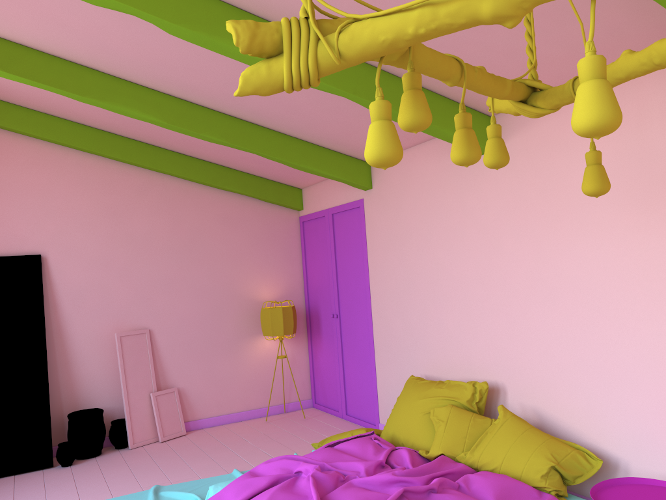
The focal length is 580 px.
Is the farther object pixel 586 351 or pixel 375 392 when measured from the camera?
pixel 375 392

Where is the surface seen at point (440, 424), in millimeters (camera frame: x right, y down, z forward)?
(826, 1285, 4428)

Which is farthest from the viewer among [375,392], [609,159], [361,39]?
[375,392]

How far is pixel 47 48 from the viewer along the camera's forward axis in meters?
4.68

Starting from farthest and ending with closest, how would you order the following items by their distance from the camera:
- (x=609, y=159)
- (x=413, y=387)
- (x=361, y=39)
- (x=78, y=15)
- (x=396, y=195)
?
1. (x=396, y=195)
2. (x=413, y=387)
3. (x=78, y=15)
4. (x=609, y=159)
5. (x=361, y=39)

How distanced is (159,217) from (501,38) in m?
4.73

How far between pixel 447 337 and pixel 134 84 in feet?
11.8

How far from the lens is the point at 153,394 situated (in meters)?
6.63

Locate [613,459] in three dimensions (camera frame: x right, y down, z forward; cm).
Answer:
(184, 133, 379)

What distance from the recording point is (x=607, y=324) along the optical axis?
12.4 ft

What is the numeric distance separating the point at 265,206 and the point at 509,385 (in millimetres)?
4165

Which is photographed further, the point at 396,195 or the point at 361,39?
the point at 396,195

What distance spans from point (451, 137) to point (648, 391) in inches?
87.6

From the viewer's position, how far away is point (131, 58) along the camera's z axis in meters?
4.61

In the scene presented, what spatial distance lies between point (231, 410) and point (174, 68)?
4297mm

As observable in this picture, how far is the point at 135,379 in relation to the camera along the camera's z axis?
258 inches

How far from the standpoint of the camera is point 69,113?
6.20m

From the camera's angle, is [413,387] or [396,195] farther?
[396,195]

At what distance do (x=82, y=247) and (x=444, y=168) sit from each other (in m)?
4.13

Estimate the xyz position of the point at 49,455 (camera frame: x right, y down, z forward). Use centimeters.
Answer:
(-289, 202, 588)

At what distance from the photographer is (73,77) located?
485 centimetres

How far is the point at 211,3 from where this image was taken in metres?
3.55

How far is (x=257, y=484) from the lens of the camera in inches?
153
